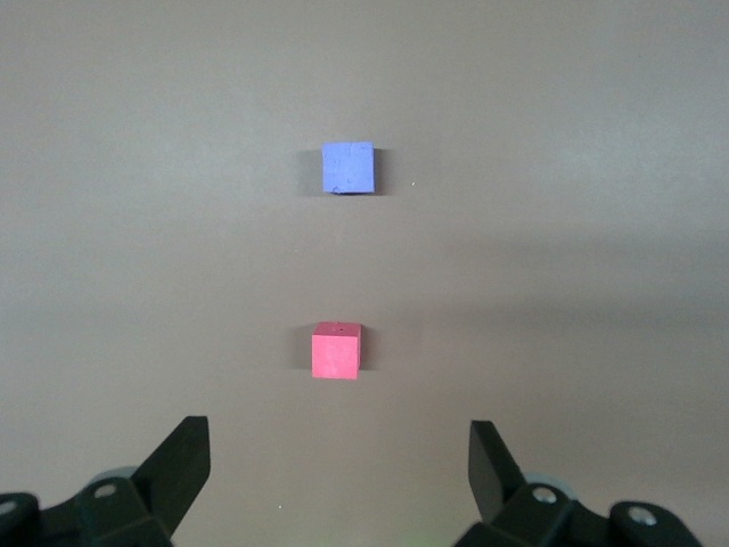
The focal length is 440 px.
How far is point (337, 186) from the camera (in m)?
0.540
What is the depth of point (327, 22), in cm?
56.1
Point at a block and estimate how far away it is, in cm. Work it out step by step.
Position in the image: (335, 341)
Edge pixels: (335, 377), (337, 322)
Span in pixels = sqrt((337 - 335)^2 + (377 - 322)^2) = 55 px
Actual span ≈ 7.6 cm
Depth = focal length * actual span / span in pixels = 440 * 7.6 / 55 = 60.8 cm
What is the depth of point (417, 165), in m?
0.588
